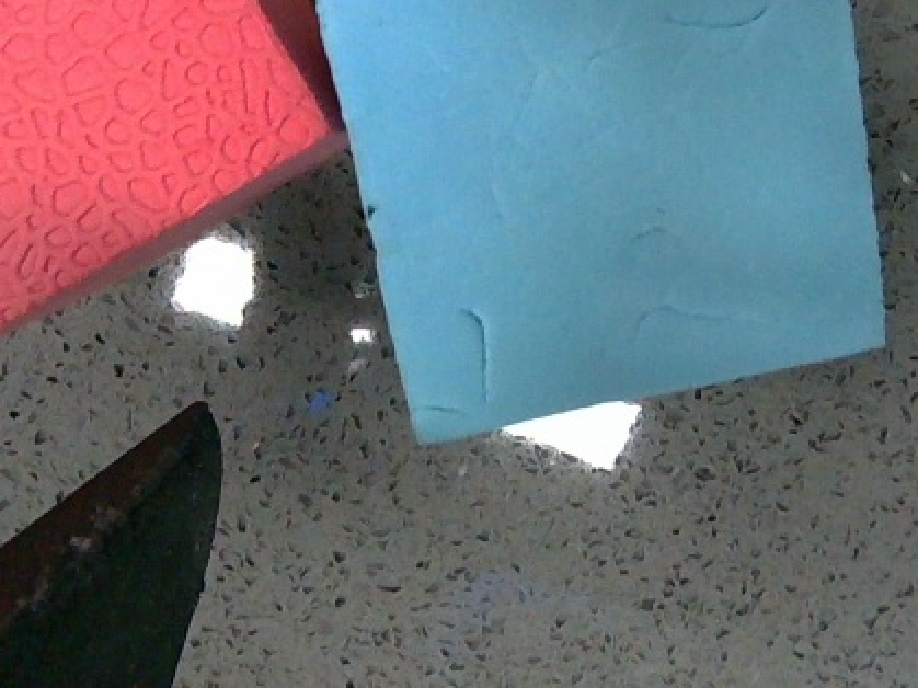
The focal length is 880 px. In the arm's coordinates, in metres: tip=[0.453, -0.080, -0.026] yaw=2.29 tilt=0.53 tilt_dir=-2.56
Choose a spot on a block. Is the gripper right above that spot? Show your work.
Block: pixel (603, 115)
Spot straight below the gripper: (574, 429)
Gap right in the picture ≈ 0.002 m
Gap up in the picture ≈ 0.038 m
Picture right, in the arm's axes = (cos(yaw), sin(yaw)) = (cos(2.29), sin(2.29)) = (-0.659, 0.752)
Picture up, in the arm's axes = (-sin(yaw), cos(yaw)) = (-0.752, -0.659)
Move = gap right × picture right + gap up × picture up = 0.002 × (-0.659, 0.752) + 0.038 × (-0.752, -0.659) = (-0.030, -0.024) m
Target = tip + move = (0.453, -0.080) + (-0.030, -0.024) = (0.423, -0.104) m
Length of the move = √((-0.030)² + (-0.024)²) = 0.038 m
Lined up (within 0.02 m)? 0.038 ≥ 0.02, so no
